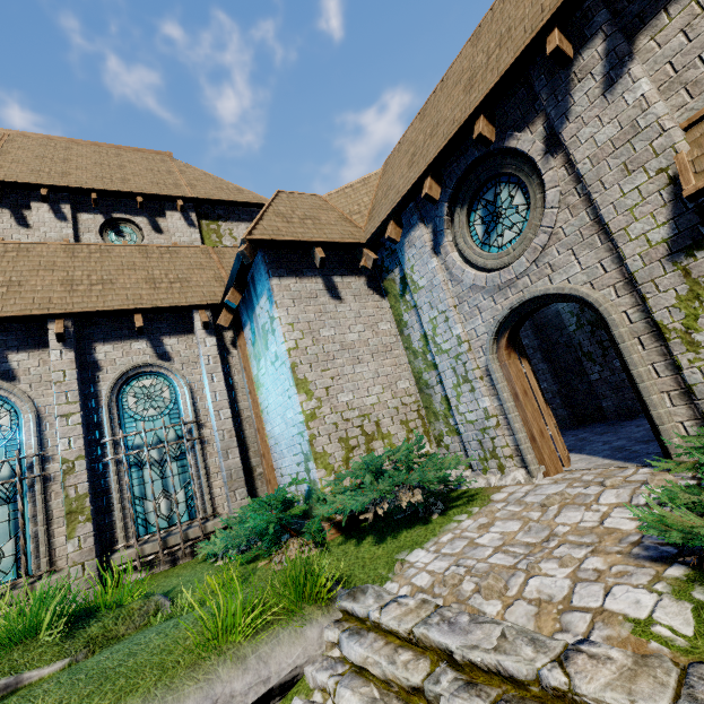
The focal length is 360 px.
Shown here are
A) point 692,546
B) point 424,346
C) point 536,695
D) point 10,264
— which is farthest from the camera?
point 10,264

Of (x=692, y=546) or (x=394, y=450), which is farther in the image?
(x=394, y=450)

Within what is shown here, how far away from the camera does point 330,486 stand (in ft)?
22.9

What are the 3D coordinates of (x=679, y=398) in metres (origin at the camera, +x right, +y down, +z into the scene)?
(4.01, 0.57, 4.42)

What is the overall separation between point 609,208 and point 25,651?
918 cm

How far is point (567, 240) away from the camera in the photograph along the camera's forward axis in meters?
5.28

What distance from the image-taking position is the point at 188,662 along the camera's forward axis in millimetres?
3850

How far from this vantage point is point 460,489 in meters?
7.19

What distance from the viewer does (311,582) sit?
477cm

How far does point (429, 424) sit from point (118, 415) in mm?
7271

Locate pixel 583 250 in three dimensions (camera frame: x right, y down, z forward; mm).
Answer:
(3286, -1443, 5117)

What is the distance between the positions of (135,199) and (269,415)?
35.9ft

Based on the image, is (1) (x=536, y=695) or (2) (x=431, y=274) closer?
(1) (x=536, y=695)

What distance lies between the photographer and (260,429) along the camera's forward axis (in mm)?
9451

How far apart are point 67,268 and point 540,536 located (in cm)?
1187

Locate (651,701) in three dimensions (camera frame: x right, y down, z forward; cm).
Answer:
(173, 201, 209)

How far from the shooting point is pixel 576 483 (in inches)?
209

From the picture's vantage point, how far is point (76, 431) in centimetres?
757

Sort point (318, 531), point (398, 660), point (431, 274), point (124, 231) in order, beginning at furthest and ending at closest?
point (124, 231), point (431, 274), point (318, 531), point (398, 660)

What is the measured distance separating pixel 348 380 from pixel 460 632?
205 inches

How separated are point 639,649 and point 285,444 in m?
6.79

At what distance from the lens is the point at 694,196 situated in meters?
3.75

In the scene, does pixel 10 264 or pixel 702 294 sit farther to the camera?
pixel 10 264
